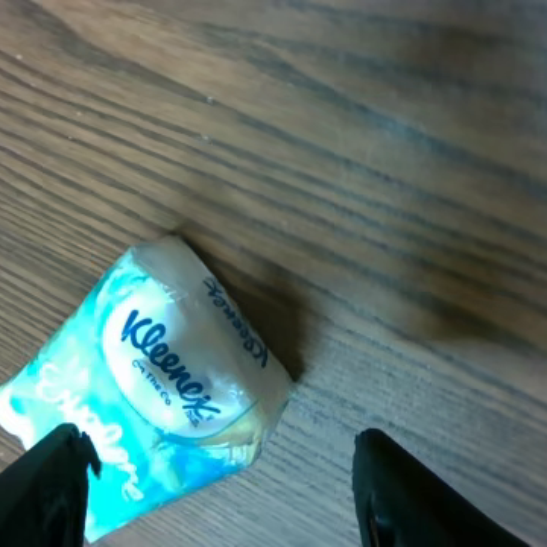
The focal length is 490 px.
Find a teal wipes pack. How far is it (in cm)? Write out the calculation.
Position in the image: (154, 371)
Opposite edges: (78, 312), (208, 482)
Span in the image = sqrt((208 - 78)^2 + (482 - 312)^2) = 214 px
Physical span: about 5.1 cm
Distance from the camera = focal length * physical span / span in the image = 490 * 5.1 / 214 = 11.7 cm
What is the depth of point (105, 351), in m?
0.112
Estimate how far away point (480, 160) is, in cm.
9.7
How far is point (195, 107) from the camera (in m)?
0.117
